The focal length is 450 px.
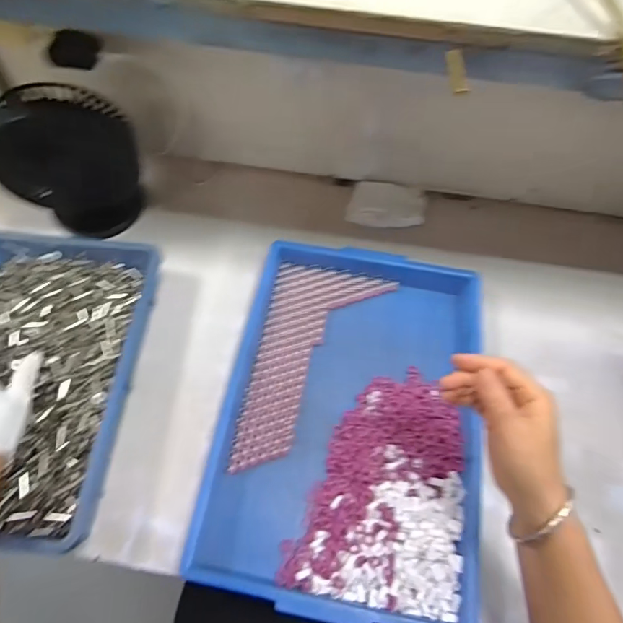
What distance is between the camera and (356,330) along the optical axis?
24.52 inches

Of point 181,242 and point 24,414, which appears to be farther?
point 181,242

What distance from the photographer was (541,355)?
0.607 meters

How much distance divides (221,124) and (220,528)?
0.551 meters

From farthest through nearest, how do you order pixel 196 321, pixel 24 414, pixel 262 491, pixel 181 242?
pixel 181 242 → pixel 196 321 → pixel 262 491 → pixel 24 414

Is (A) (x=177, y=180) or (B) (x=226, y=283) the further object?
(A) (x=177, y=180)

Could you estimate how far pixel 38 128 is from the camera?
55.9 centimetres

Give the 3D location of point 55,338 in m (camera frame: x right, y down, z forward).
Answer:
(-0.311, 0.033, 0.539)

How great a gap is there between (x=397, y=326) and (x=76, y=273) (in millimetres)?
440

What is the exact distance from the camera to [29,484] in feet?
1.504

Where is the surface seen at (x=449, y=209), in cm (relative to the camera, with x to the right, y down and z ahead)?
(21.7, -16.0, 71.8)

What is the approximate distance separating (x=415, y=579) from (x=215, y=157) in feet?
2.138

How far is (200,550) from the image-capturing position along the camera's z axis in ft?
1.438

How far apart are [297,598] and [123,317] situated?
14.80 inches

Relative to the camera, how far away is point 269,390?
1.806 ft

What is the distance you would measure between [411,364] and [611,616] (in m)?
0.312

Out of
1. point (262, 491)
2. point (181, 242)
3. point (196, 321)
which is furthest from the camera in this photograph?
point (181, 242)

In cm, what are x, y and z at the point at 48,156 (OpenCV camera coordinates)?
(-35.0, -20.6, 59.8)

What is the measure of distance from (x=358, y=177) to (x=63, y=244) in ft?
1.462

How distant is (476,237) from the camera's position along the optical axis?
723mm

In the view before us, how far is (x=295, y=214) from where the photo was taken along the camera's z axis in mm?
754

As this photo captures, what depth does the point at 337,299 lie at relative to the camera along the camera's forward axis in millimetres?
618

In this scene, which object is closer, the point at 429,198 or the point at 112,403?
the point at 112,403
